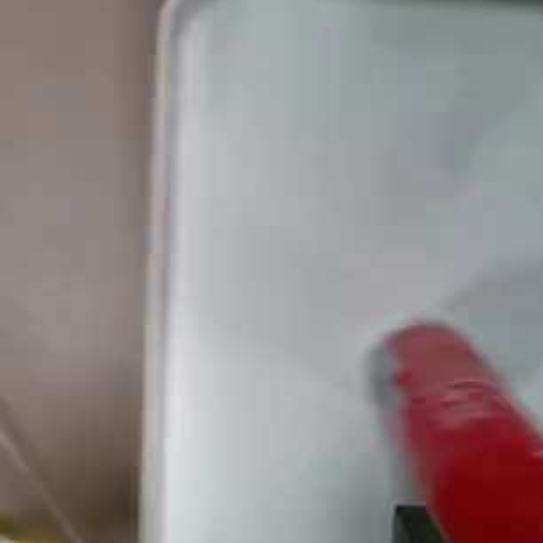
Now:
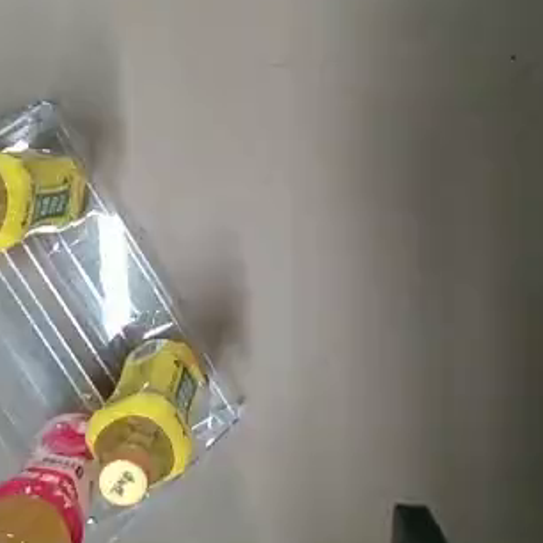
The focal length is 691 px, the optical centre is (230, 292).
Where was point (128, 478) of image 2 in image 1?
out of view
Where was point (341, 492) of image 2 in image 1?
out of view
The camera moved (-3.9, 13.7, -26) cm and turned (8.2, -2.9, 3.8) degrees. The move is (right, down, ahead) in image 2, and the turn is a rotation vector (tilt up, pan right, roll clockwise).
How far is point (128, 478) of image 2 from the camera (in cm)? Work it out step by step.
Match in image 1: out of view, so can't triangulate
Depth ≈ 39.8 cm
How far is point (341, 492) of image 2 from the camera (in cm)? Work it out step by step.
Match in image 1: out of view, so can't triangulate
Depth ≈ 62.7 cm
